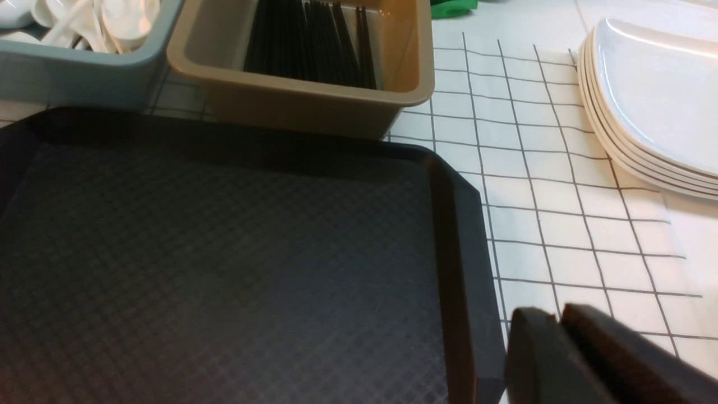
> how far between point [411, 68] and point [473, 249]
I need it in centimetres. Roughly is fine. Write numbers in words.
Nineteen centimetres.
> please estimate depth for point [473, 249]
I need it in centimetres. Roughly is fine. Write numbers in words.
Forty-two centimetres.
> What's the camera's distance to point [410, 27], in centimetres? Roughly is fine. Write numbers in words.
Fifty-three centimetres.
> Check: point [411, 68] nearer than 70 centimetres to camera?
Yes.
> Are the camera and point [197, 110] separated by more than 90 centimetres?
No.
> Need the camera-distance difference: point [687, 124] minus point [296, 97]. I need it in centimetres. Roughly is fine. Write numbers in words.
Eleven centimetres.
